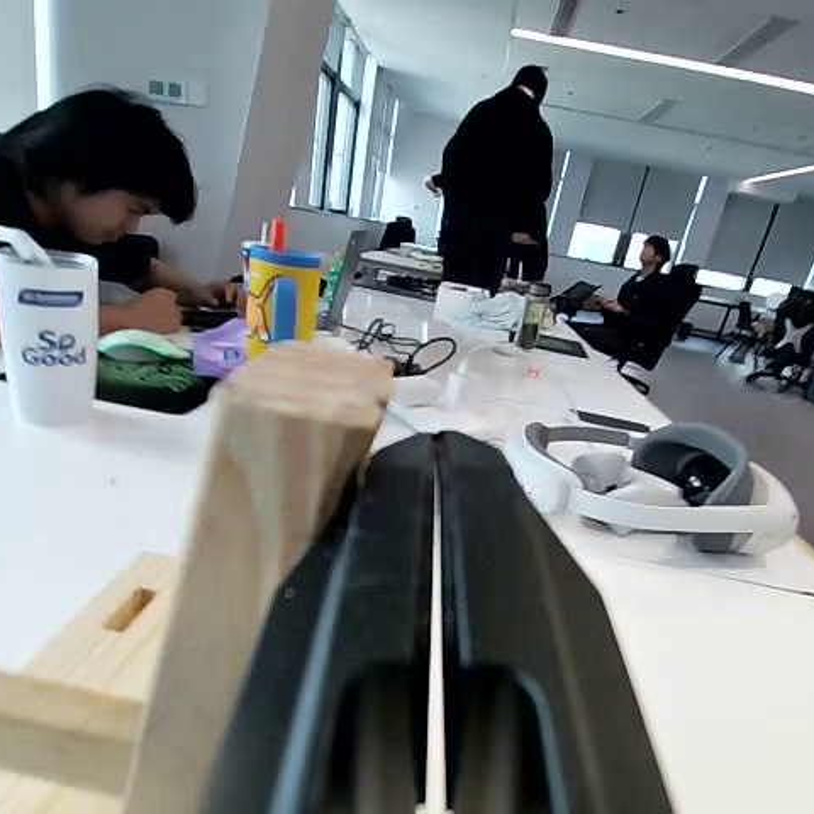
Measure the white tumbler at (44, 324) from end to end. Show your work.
Physical size ~ 16.0 cm
Edges: (44, 265), (44, 424)
Apparent size = 424 - 265 = 159 px
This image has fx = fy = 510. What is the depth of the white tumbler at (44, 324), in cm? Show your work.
Distance from the camera = focal length * physical size / apparent size = 510 * 16.0 / 159 = 51.3 cm
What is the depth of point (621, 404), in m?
1.02
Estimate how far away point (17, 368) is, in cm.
51.1
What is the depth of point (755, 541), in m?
0.50
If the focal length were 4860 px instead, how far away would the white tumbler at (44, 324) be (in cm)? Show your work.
Distance from the camera = focal length * physical size / apparent size = 4860 * 16.0 / 159 = 489.1 cm
